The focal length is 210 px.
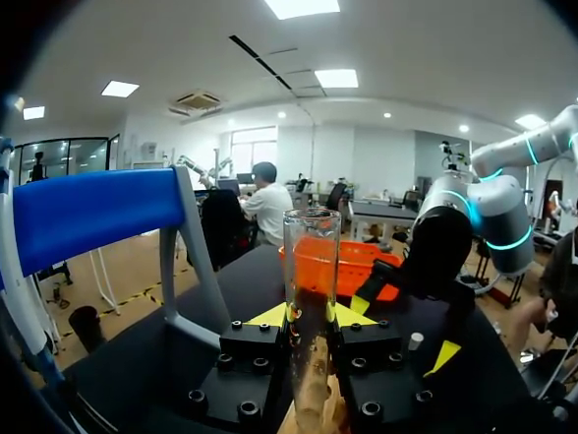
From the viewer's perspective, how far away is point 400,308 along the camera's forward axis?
0.371 m

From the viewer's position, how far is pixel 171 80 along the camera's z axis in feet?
7.726

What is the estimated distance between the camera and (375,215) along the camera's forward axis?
1.656 m

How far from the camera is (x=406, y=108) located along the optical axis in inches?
122.74

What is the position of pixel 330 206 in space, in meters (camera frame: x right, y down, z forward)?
(0.626, -0.164, 3.099)

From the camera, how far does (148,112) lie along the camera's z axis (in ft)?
11.286

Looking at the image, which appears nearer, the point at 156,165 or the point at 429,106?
the point at 429,106

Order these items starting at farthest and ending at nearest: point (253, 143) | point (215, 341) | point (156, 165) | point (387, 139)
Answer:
point (253, 143) → point (387, 139) → point (156, 165) → point (215, 341)

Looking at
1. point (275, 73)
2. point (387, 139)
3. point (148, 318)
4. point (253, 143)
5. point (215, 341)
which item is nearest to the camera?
point (215, 341)

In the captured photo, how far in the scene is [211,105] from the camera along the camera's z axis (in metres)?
3.755

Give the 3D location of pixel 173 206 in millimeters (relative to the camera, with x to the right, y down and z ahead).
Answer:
(-134, -14, 216)

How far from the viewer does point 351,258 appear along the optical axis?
54.5cm

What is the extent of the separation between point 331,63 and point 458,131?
11.531ft

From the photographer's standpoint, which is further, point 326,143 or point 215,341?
point 326,143

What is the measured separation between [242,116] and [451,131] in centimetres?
500.0

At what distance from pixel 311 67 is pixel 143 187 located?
303.8 cm

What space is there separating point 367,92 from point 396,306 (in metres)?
3.652

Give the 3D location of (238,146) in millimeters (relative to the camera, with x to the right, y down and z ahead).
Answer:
(-1524, -2094, 5833)

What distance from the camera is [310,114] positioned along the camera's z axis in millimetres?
4330

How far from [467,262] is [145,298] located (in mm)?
4161

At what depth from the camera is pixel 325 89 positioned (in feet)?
10.159

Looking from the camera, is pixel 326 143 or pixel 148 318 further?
pixel 326 143

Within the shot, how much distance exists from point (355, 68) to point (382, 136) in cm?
269.4
